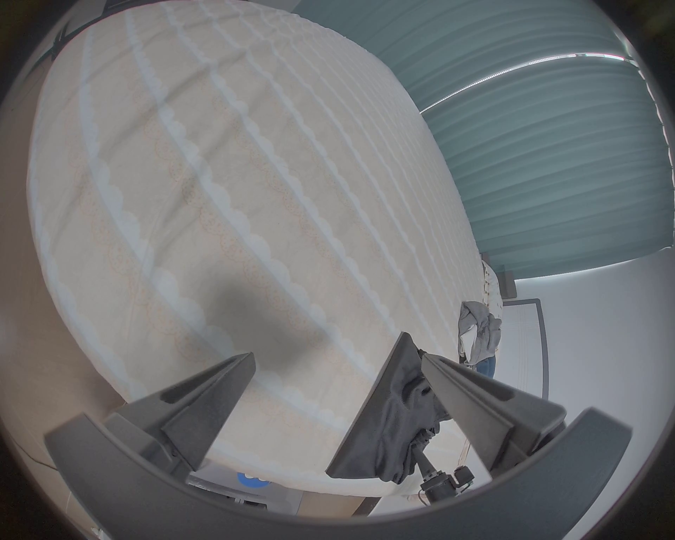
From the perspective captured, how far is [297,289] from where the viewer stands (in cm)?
17.2

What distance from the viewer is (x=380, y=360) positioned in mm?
238

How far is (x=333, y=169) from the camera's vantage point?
0.748 feet

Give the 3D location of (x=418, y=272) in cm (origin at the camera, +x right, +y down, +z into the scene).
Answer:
(16.6, 0.5, 34.9)

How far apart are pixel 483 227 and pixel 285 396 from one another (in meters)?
1.824

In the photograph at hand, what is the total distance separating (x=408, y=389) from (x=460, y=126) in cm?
159.0

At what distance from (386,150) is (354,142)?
0.119 meters

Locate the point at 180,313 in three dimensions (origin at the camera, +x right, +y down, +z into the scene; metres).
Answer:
(-0.111, 0.031, 0.103)

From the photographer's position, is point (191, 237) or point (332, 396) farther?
point (332, 396)

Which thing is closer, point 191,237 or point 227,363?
point 227,363

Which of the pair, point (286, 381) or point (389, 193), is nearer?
point (286, 381)

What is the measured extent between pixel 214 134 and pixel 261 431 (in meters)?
0.275

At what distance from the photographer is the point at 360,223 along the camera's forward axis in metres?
0.248

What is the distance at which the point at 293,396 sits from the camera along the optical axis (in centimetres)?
14.9

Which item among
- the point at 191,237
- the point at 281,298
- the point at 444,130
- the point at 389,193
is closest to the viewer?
the point at 191,237

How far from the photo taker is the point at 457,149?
1.040 metres

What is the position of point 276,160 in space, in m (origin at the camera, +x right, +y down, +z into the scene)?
(-0.063, -0.118, 0.173)

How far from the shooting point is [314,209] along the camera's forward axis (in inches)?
7.86

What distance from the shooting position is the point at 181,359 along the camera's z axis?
0.321ft

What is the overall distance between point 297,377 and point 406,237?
29.7 cm

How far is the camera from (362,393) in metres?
0.208

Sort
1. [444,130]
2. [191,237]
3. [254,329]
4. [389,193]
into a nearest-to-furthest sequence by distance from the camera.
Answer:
[191,237], [254,329], [389,193], [444,130]

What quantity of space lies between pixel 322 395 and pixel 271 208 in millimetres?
198
